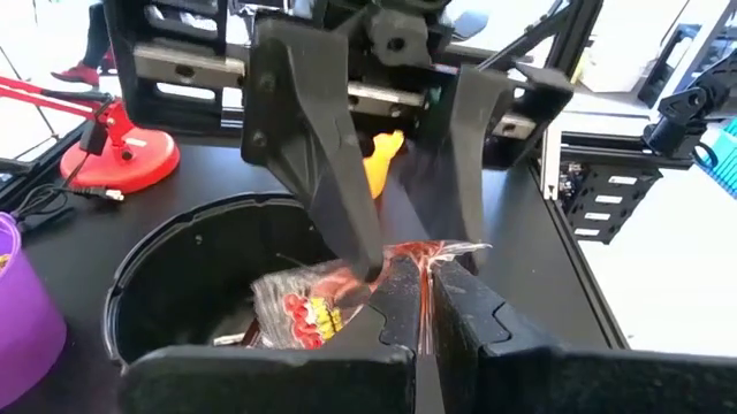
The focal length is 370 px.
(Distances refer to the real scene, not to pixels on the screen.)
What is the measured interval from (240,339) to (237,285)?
0.050m

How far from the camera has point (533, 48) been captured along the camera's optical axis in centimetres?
51.4

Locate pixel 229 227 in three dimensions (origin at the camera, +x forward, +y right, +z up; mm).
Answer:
(316, -121, -14)

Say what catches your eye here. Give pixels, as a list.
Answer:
- reddish wrapped candy (317, 301)

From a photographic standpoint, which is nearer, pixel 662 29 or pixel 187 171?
pixel 187 171

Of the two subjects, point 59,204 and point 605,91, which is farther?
point 605,91

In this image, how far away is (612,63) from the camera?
9.193 ft

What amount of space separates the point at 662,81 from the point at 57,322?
11.459 feet

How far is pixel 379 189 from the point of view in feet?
1.707

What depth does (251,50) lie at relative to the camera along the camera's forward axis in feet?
0.409

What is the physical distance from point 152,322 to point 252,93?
21.8 cm

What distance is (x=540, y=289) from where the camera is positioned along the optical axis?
0.429 m

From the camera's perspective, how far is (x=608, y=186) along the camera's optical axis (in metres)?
0.644

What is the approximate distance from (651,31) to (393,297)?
11.528 ft

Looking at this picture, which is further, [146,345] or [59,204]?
[59,204]

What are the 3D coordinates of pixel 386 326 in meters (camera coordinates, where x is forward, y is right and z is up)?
(0.066, 0.003, -0.020)

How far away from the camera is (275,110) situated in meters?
0.137

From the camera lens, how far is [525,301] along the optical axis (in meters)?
0.414
